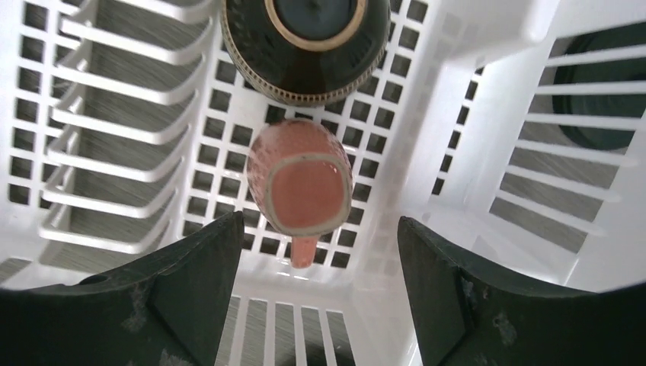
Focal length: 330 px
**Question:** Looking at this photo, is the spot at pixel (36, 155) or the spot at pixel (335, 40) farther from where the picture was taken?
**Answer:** spot at pixel (36, 155)

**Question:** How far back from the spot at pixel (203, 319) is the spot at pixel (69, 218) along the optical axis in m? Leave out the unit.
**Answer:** 0.141

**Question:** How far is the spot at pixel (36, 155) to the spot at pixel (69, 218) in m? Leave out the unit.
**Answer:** 0.050

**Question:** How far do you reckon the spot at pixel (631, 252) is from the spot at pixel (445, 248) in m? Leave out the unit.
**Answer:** 0.129

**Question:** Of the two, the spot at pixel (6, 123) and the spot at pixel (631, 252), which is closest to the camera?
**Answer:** spot at pixel (631, 252)

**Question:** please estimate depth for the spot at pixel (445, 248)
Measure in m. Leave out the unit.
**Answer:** 0.101

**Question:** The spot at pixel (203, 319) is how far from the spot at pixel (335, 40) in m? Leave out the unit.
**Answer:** 0.151

